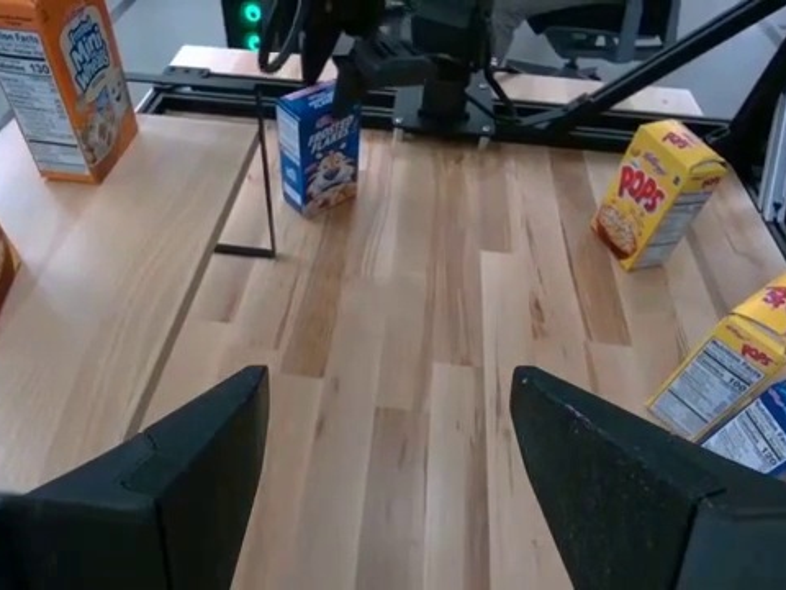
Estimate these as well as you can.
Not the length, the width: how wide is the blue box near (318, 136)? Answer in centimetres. Roughly 8 centimetres.
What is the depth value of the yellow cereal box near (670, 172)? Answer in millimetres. Roughly 459 millimetres.
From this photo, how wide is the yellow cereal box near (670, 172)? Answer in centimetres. Roughly 8 centimetres.
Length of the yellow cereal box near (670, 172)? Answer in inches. Roughly 5 inches.
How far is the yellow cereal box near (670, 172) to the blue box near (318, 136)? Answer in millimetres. Roughly 317 millimetres.
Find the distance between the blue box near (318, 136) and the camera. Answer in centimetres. Roughly 51 centimetres.
